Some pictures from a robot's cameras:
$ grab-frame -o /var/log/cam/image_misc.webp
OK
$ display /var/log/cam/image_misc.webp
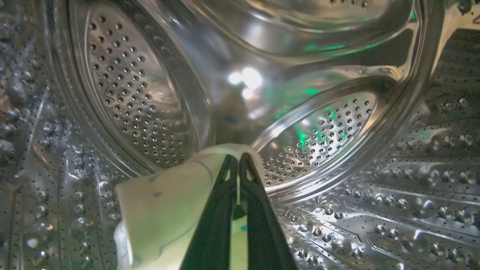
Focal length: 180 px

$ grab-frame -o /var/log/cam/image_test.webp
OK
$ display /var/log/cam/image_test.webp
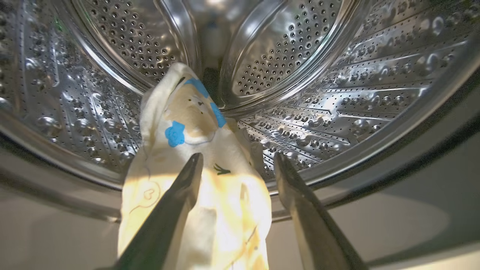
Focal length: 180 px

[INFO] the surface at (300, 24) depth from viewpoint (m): 0.313
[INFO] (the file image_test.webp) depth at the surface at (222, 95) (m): 0.406
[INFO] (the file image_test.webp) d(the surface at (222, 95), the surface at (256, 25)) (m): 0.154
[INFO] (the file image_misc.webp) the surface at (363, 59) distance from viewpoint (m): 0.227
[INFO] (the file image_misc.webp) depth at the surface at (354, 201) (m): 0.275
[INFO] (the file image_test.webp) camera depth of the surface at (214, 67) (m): 0.369
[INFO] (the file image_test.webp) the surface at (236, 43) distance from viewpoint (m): 0.339
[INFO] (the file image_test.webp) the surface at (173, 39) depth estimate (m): 0.327
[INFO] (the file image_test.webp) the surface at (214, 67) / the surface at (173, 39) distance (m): 0.088
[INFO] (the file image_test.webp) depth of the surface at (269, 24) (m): 0.318
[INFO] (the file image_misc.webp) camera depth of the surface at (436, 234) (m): 0.187
